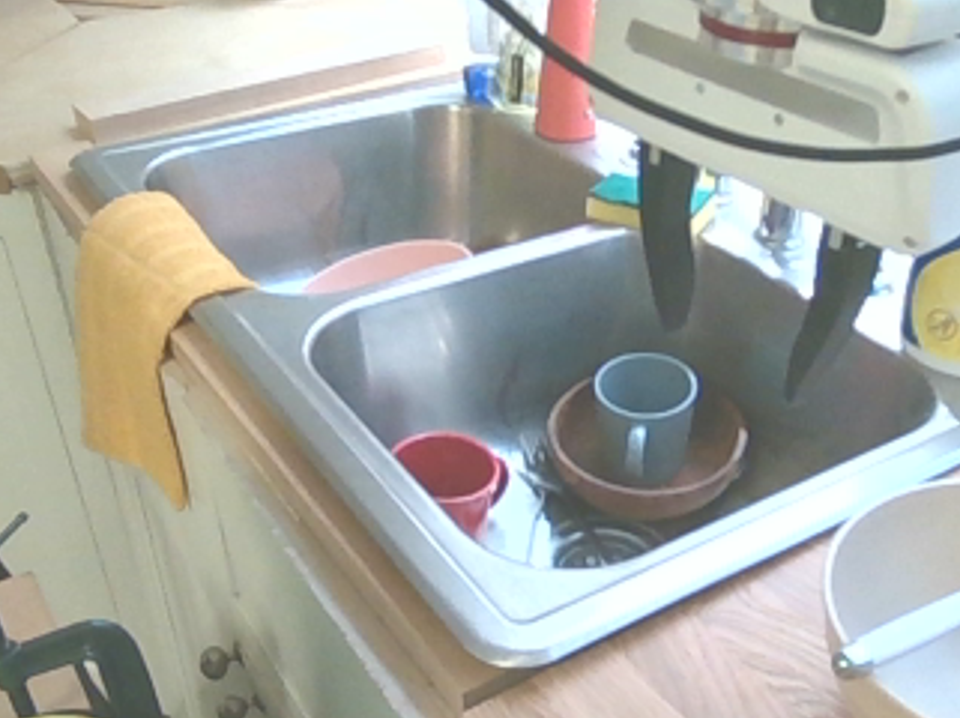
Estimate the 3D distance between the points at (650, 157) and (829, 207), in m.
0.11
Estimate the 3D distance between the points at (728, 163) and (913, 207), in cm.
9.3
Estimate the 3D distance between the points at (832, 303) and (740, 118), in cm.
8.5
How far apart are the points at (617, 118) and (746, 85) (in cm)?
8.2
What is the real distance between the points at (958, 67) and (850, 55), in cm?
3.7
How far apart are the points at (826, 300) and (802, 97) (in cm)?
8.3
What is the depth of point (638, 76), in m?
0.52
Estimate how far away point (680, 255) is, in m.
0.56
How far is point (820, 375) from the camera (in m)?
0.51
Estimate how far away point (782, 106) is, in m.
0.46
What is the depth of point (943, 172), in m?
0.41
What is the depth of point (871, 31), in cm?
39.8
